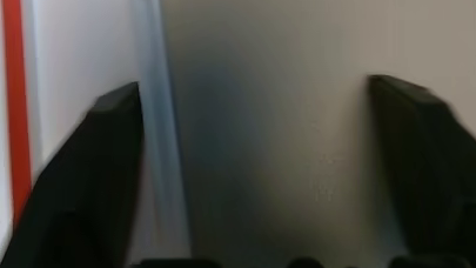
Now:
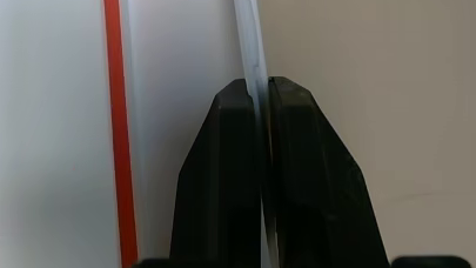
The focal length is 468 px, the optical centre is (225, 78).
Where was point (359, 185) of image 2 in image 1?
on the gripper
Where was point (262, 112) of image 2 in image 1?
on the gripper
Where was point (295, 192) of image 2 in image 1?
on the gripper
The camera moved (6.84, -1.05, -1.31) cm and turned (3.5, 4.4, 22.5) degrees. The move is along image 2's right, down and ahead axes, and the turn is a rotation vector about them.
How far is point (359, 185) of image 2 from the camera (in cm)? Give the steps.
In image 1: it moves with the camera, so can't triangulate
Estimated depth ≈ 8.1 cm
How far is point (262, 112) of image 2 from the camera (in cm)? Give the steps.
In image 1: it moves with the camera, so can't triangulate
Estimated depth ≈ 10.8 cm
